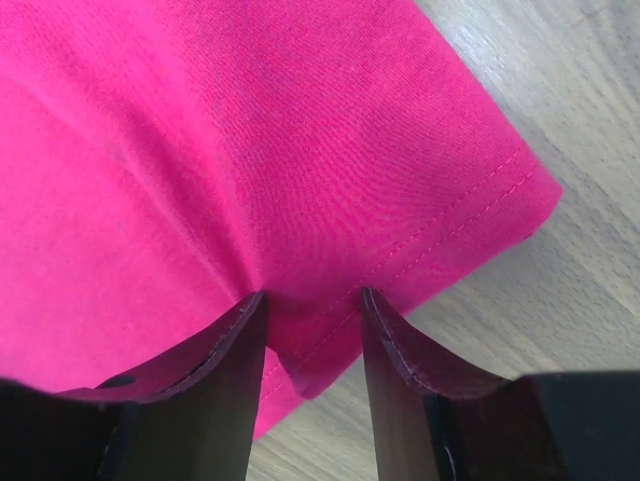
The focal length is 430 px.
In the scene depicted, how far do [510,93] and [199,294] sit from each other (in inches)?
5.06

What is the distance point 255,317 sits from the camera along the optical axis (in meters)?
0.124

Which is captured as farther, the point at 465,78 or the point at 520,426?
the point at 465,78

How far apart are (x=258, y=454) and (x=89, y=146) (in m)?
0.148

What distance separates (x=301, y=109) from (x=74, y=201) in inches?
3.48

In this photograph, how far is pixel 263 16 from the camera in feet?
0.398

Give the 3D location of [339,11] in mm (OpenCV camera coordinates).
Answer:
(6, -65, 120)

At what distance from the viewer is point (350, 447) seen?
0.615 feet

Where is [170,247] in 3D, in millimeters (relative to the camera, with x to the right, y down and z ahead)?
(-55, 3, 159)

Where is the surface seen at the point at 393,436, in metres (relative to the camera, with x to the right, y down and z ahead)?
(0.013, 0.035, 0.076)

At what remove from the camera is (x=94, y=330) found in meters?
0.176

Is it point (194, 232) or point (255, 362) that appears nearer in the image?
point (255, 362)

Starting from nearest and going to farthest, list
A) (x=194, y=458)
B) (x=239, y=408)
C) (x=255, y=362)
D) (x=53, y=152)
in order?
1. (x=194, y=458)
2. (x=239, y=408)
3. (x=255, y=362)
4. (x=53, y=152)

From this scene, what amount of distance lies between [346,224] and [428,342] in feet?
0.196

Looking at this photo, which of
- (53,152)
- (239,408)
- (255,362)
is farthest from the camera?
(53,152)

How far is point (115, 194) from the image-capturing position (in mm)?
151

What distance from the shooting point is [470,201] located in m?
0.138

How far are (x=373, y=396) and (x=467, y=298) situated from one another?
0.060 m

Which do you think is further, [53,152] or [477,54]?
[53,152]

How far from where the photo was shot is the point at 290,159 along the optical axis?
13.9 centimetres

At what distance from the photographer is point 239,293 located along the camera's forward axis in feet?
0.533

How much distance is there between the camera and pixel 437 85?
0.126m
